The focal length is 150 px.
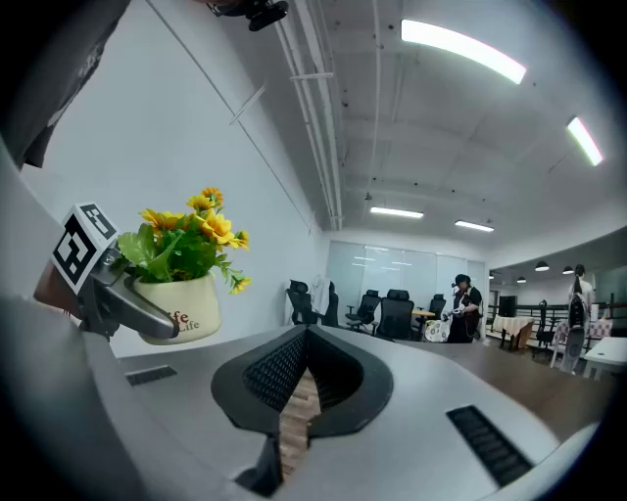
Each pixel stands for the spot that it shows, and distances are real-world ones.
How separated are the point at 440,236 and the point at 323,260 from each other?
3.903 meters

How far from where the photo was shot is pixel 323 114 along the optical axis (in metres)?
1.336

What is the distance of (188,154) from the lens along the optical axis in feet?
2.052

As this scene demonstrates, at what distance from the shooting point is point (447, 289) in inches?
138.63

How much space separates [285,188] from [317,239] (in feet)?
7.830

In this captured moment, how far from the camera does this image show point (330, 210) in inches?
136.59

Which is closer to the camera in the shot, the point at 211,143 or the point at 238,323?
the point at 211,143

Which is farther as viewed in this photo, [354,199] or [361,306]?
[354,199]

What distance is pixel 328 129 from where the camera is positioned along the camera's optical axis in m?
1.415

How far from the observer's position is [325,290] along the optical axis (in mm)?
1730

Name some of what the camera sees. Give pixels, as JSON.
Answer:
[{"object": "person", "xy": [465, 304]}]

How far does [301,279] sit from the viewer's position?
305.7 cm

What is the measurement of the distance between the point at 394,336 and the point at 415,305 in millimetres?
2477

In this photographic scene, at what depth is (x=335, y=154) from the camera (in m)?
1.828

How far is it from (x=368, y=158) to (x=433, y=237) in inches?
127.84

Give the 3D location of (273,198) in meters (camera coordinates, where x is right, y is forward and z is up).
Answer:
(-0.448, 1.643, 0.627)

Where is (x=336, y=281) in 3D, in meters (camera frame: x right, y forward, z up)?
(0.726, 4.327, -0.887)

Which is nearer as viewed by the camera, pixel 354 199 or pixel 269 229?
pixel 269 229
